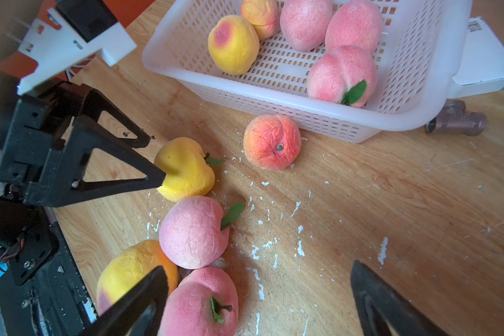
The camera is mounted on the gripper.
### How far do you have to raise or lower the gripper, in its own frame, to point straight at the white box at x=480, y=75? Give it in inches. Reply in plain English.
For the arm to point straight at the white box at x=480, y=75, its up/down shift in the gripper's own frame is 3.0 inches up.

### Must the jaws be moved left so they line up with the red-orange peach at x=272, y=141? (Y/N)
N

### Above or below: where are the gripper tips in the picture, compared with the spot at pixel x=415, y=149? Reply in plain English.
In the picture, the gripper tips are below the spot at pixel x=415, y=149.

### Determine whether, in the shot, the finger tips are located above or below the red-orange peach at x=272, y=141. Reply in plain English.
The finger tips appear below the red-orange peach at x=272, y=141 in the shot.

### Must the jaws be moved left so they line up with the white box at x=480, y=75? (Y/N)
N

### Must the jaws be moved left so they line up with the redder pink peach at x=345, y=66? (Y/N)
N

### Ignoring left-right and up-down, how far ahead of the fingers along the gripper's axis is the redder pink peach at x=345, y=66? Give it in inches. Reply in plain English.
Depth-wise, along the approach, the redder pink peach at x=345, y=66 lies in front of the fingers by 7.0 inches.

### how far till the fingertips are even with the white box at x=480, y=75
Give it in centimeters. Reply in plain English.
The approach depth from the fingertips to the white box at x=480, y=75 is about 19.6 centimeters.

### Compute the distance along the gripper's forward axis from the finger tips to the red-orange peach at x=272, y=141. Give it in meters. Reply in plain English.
The along-axis distance from the fingertips to the red-orange peach at x=272, y=141 works out to 0.147 meters.

